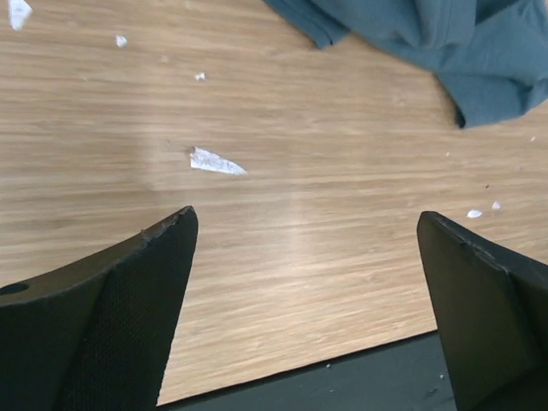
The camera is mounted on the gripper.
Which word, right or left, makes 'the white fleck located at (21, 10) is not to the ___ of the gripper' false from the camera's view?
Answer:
Left.
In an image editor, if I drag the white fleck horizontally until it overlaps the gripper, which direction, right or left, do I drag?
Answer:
Right.
